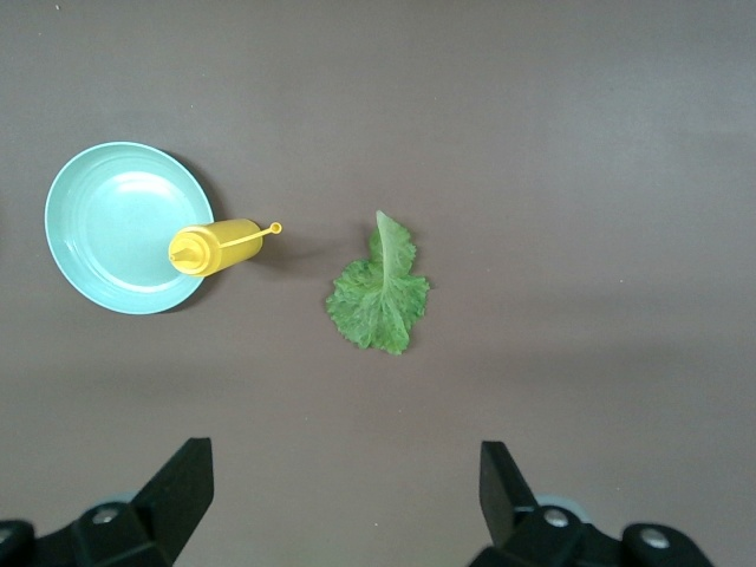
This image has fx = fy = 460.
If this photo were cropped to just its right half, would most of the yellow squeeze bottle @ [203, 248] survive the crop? no
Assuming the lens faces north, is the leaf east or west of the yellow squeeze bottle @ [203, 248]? east
